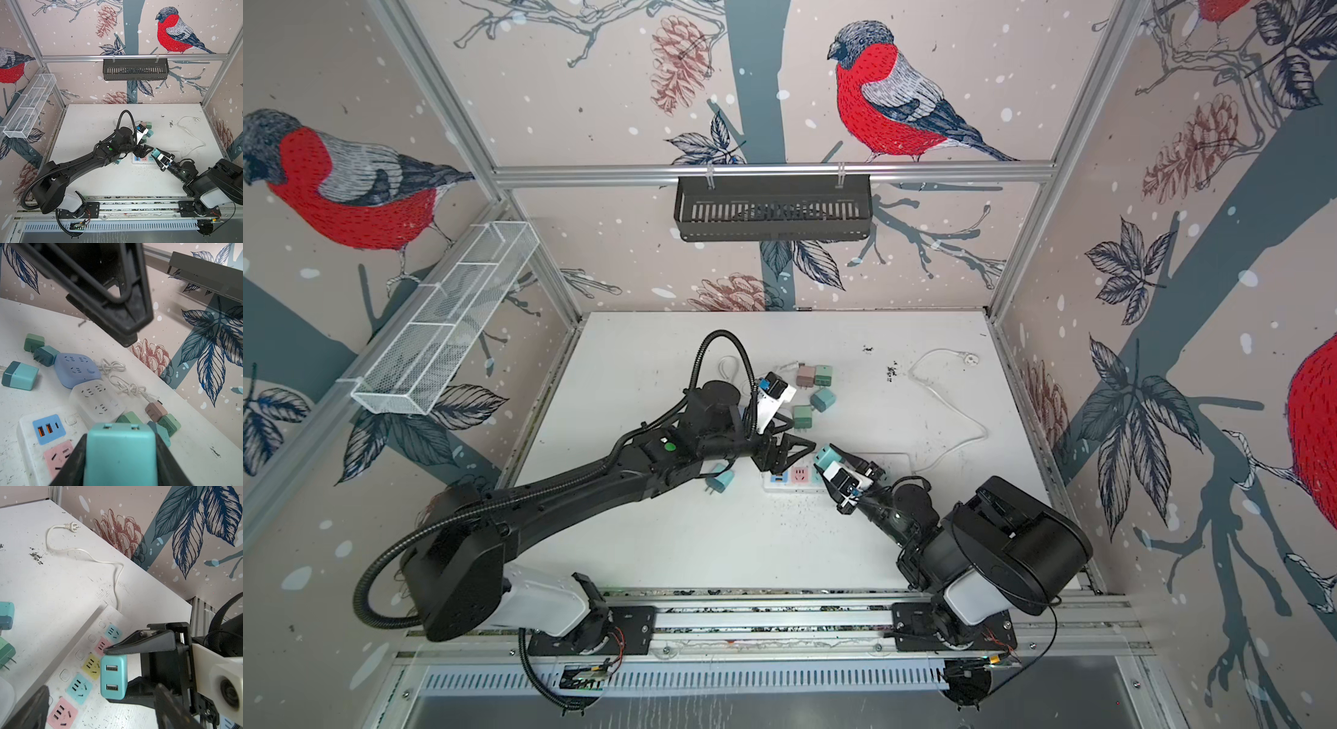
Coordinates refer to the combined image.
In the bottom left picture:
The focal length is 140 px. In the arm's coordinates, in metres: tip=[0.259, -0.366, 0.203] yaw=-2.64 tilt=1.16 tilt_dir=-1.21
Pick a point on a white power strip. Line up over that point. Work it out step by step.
White power strip: pixel (93, 645)
Where the gripper would land: (65, 713)
Error right in the picture ≈ 0.038 m
Error up in the picture ≈ 0.105 m
Picture right, in the arm's axes = (cos(yaw), sin(yaw)) = (cos(-2.64), sin(-2.64)) = (-0.877, -0.481)
Picture up, in the arm's axes = (-sin(yaw), cos(yaw)) = (0.481, -0.877)
Move = error right × picture right + error up × picture up = 0.038 × (-0.877, -0.481) + 0.105 × (0.481, -0.877) = (0.017, -0.110) m
New position = tip + move = (0.259, -0.366) + (0.017, -0.110) = (0.276, -0.476) m
Length of the move = √(0.017² + (-0.110)²) = 0.111 m
Lined up before the move (within 0.02 m)? 0.111 ≥ 0.02, so no
